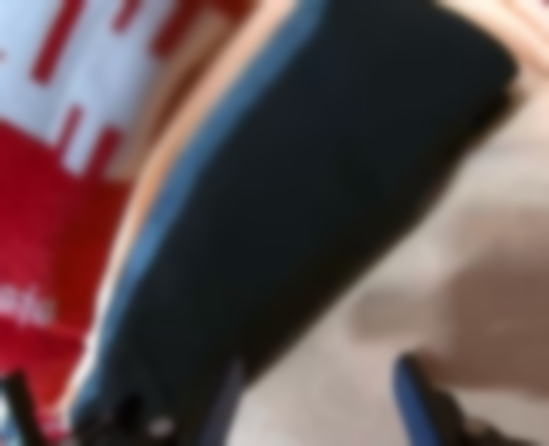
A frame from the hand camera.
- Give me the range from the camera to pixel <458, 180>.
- Approximately 11.4 cm.
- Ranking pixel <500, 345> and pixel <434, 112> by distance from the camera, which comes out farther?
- Pixel <434, 112> is deeper.
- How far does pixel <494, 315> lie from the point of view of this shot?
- It's about 9.6 cm away.
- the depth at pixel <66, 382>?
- Approximately 56.3 cm.
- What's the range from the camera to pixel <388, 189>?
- Maybe 12.9 cm.
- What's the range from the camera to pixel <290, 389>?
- Around 15.4 cm.
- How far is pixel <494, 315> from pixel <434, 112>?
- My estimate is 8.1 cm.
